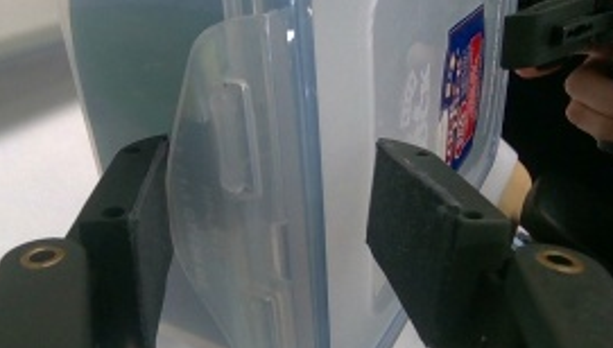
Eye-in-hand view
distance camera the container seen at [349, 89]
0.130 metres
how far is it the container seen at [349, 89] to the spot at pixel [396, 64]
0.044 metres
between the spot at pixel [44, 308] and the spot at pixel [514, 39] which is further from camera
the spot at pixel [514, 39]
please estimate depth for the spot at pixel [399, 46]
0.166 metres
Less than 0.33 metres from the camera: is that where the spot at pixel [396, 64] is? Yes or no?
yes
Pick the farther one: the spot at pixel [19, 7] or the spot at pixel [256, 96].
the spot at pixel [19, 7]
